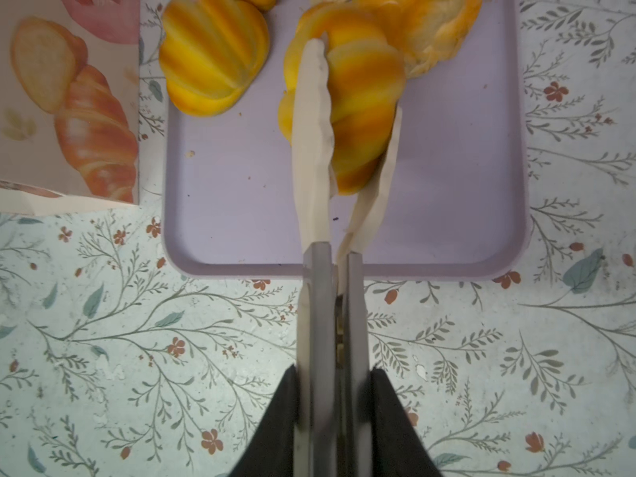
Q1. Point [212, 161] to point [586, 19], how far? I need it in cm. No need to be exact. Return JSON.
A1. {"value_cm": 30}

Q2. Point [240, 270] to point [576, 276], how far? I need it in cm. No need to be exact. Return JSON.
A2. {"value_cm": 24}

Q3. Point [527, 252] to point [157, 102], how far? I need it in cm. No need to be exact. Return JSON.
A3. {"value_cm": 32}

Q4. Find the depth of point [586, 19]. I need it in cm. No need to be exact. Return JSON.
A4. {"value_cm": 17}

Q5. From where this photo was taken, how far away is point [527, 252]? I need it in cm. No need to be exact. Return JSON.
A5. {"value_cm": 18}

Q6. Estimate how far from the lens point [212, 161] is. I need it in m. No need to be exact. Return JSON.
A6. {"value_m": 0.23}

